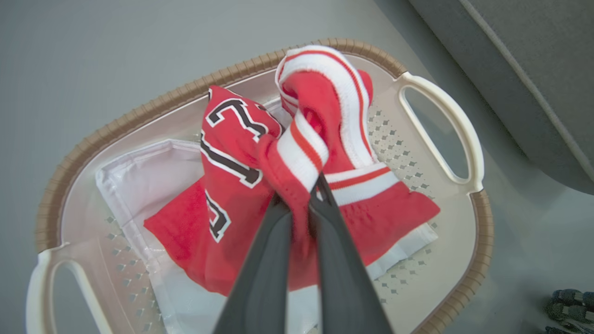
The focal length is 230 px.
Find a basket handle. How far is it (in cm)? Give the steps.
Pixel: (407, 81)
Opposite edges: (410, 73), (482, 187)
Size in the image = sqrt((482 - 410)^2 + (187 - 73)^2) = 135 px
Physical size: about 10.7 cm
Depth = focal length * physical size / size in the image = 230 * 10.7 / 135 = 18.2 cm
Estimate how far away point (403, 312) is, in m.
0.17
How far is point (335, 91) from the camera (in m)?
0.09
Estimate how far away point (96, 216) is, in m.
0.16
